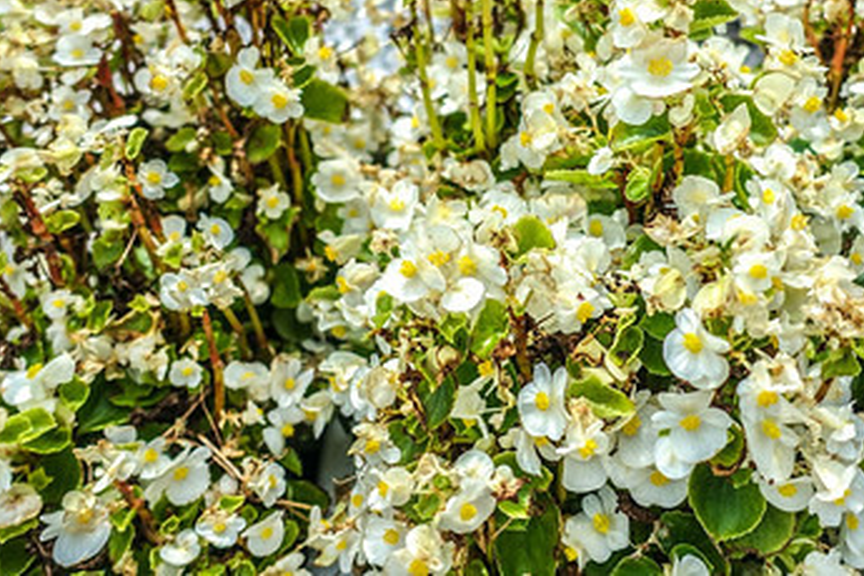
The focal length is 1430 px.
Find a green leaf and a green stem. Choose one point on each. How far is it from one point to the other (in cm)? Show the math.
Green leaf: at (725, 504), depth ≈ 58.9 cm
Green stem: at (489, 66), depth ≈ 69.4 cm
Difference across the image ≈ 21.2 cm
Depth difference = 69.4 − 58.9 = 10.5 cm
Straight-line distance = √(difference across the image² + depth difference²) = √(21.2² + 10.5²) = 23.7 cm
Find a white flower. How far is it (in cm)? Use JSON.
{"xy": [687, 432], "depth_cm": 57.5}
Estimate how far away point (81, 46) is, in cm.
68.2
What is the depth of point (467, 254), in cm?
56.8
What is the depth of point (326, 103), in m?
0.701
